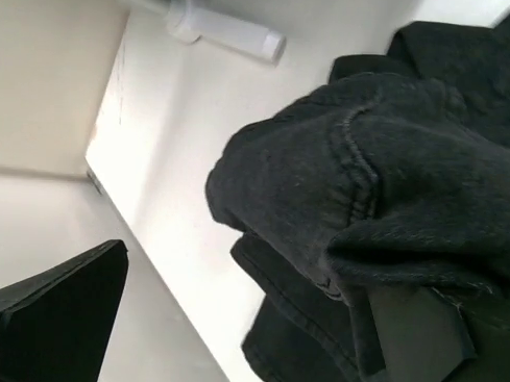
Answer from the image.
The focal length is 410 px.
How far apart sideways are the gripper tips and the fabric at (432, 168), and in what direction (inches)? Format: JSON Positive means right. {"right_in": 2.5}
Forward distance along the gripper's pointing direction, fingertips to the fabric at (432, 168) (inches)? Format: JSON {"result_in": 0.3}
